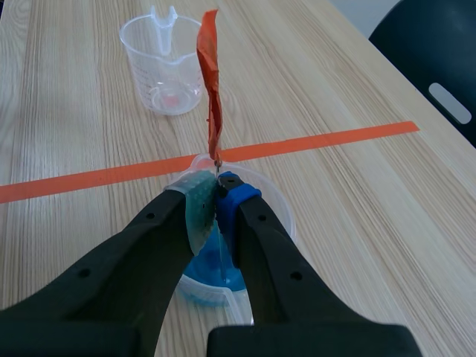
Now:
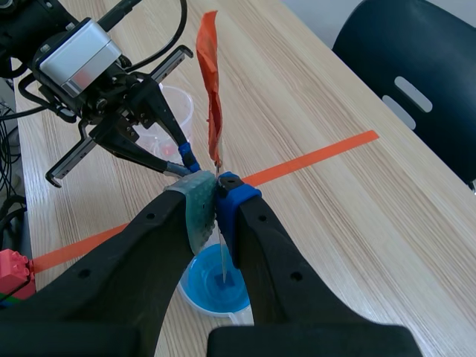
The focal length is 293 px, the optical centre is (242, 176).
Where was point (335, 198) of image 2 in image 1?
[367, 186]
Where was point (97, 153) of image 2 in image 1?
[84, 89]
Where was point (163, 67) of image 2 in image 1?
out of view
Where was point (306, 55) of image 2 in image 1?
[340, 39]
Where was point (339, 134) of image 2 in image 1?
[374, 120]
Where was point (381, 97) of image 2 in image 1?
hidden
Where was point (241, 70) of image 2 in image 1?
[267, 39]
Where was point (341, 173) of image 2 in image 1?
[375, 160]
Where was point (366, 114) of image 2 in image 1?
[404, 105]
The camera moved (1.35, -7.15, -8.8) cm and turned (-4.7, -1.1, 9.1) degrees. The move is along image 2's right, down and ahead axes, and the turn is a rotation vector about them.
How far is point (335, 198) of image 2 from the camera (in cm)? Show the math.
In image 1: (367, 186)
Lens distortion: small
Corrected for the turn = (367, 186) rotated by (4.7, 1.1, -9.1) degrees = (372, 141)
Disparity in y = 141 - 198 = -57 px
Pixels from centre = 141 - 176 = -35 px
Depth = (focal length · move down - pixels from centre · move ahead) / disparity = (293 · (-7.15) - (-35) · (-8.8)) / (-57) = (-2094.95 - 308) / (-57) = -2402.95 / (-57) = 42.2 cm
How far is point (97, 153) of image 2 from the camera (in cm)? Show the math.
In image 1: (84, 89)
Lens distortion: small
Corrected for the turn = (84, 89) rotated by (4.7, 1.1, -9.1) degrees = (74, 90)
Disparity in y = 90 - 153 = -63 px
Pixels from centre = 90 - 176 = -86 px
Depth = (focal length · move down - pixels from centre · move ahead) / disparity = (293 · (-7.15) - (-86) · (-8.8)) / (-63) = (-2094.95 - 756.8) / (-63) = -2851.75 / (-63) = 45.3 cm
